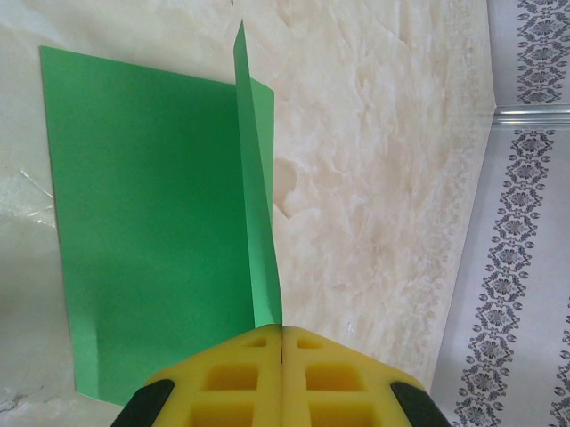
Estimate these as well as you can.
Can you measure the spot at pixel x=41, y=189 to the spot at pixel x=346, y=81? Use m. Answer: roughly 0.178 m
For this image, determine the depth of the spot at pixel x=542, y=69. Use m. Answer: roughly 0.619 m
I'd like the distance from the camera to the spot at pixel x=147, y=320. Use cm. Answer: roughly 12.6 cm
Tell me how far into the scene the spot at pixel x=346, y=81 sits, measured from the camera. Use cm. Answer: roughly 21.6 cm
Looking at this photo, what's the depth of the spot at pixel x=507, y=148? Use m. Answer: roughly 0.740 m
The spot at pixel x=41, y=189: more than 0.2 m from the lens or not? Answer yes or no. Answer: no
